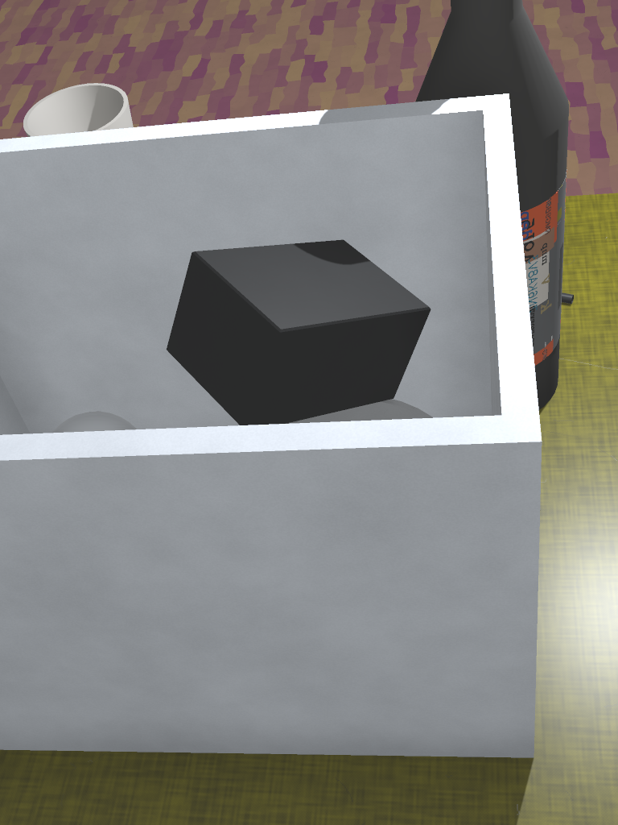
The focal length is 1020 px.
Comparing the box at [294, 329] and the point at [76, 367], the more distant object is the point at [76, 367].
Comparing the point at [542, 680] and the point at [234, 405], the more distant object is the point at [542, 680].
Comparing the point at [245, 115] and the point at [72, 584], the more distant object is the point at [245, 115].
